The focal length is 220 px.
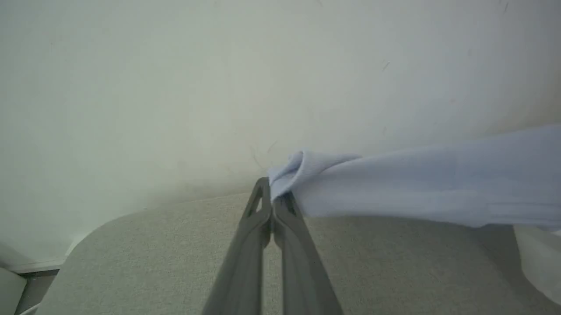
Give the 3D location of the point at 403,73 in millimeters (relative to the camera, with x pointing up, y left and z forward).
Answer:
(127, -201, 343)

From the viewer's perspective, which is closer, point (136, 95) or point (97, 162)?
point (136, 95)

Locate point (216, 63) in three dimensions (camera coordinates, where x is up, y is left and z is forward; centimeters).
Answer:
(13.2, 9.1, 32.1)

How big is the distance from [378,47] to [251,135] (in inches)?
9.93

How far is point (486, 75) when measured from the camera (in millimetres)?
351

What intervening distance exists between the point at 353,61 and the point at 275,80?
0.12 meters

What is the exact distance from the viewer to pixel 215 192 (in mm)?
503

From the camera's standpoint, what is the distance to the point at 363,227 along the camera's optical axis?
0.27m

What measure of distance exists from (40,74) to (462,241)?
619 mm

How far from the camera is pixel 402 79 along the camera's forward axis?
1.149ft

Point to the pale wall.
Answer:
[219, 88]

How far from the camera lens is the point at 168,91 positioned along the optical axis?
1.126 feet

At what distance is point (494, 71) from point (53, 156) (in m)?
0.82

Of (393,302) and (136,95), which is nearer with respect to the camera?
(393,302)

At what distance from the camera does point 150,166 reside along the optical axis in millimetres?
442

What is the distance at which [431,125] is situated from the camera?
41.3 cm

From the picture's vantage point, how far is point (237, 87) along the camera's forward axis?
0.35 metres

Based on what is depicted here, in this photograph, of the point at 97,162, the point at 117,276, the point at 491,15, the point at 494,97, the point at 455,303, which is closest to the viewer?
the point at 455,303
